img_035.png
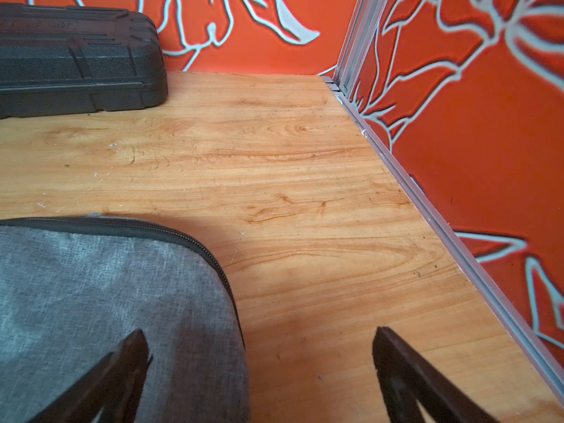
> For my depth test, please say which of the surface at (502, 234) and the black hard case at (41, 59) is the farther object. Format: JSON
{"value": "surface at (502, 234)"}
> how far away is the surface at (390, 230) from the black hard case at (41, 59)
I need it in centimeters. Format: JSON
{"value_cm": 37}
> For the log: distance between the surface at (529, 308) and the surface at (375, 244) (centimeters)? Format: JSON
{"value_cm": 18}
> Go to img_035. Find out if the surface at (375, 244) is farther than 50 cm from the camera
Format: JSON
{"value": false}
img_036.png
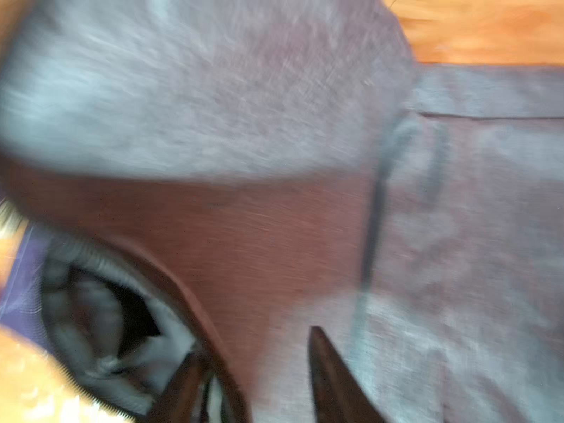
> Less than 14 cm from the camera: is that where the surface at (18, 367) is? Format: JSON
{"value": false}
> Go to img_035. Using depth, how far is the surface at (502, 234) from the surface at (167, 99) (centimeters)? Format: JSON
{"value_cm": 43}
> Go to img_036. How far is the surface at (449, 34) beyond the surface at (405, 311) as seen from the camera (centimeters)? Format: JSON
{"value_cm": 7}
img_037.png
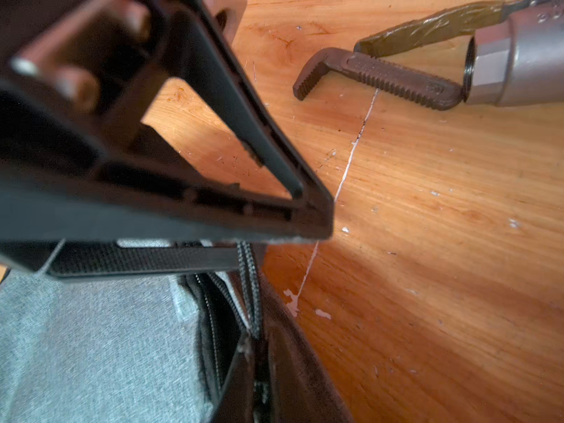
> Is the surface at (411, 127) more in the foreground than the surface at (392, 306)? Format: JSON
{"value": false}
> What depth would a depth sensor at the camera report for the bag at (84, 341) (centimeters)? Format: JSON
{"value_cm": 14}
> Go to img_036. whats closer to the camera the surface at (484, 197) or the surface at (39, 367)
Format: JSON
{"value": "surface at (484, 197)"}
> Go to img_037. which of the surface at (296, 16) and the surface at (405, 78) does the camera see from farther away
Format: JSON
{"value": "surface at (296, 16)"}
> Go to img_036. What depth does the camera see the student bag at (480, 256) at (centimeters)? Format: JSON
{"value_cm": 18}
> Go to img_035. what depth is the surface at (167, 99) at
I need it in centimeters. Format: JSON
{"value_cm": 31}
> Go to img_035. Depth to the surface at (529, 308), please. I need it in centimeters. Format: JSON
{"value_cm": 26}
